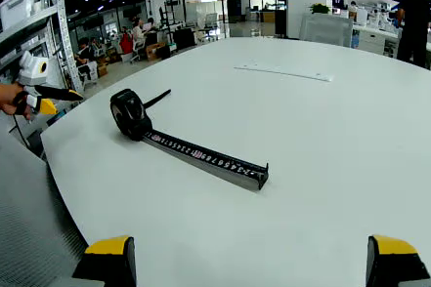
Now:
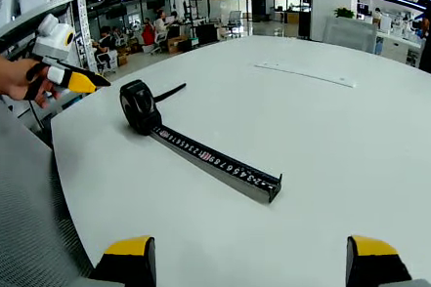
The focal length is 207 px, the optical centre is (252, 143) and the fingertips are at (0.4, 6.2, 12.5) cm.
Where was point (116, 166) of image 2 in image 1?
[113, 171]
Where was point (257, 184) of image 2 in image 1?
[247, 174]
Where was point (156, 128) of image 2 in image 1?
[148, 133]
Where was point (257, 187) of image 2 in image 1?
[247, 177]
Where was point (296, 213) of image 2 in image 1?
[284, 197]
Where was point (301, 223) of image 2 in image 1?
[289, 205]
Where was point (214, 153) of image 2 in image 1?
[205, 151]
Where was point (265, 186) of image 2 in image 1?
[254, 175]
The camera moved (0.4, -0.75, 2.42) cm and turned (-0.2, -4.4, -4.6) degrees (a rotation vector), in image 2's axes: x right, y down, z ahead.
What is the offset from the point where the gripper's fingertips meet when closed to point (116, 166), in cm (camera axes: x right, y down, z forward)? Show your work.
Match in image 1: (113, 171)
Lens distortion: too large to triangulate
Depth by eye ≈ 25.9 cm
Right of the camera ≈ -20.2 cm
Down from the camera ≈ 3.5 cm
Offset = (right, down, depth) - fingertips = (-20.2, 3.5, 25.9) - (0.4, 6.2, 12.5) = (-20.6, -2.7, 13.4) cm
If I closed now, would that point be between the fingertips? no
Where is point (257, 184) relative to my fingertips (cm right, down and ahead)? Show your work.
Match in image 1: (247, 174)
Lens distortion: small
Corrected for the turn = (247, 174) rotated by (0.2, 4.4, 4.6) degrees = (260, 173)
Shift in y = 173 - 184 = -11 px
Pixels from centre = 173 - 143 = 30 px
Depth = (focal length * move down - pixels from centre * move ahead) / shift = (207 * (-0.75) - 30 * 2.42) / (-11) = (-155.25 - 72.6) / (-11) = -227.85 / (-11) = 20.7 cm
Right of the camera ≈ 0.5 cm
Down from the camera ≈ 4.3 cm
Offset = (right, down, depth) - fingertips = (0.5, 4.3, 20.7) - (0.4, 6.2, 12.5) = (0.1, -1.9, 8.2) cm
If I closed now, would that point be between the fingertips? no
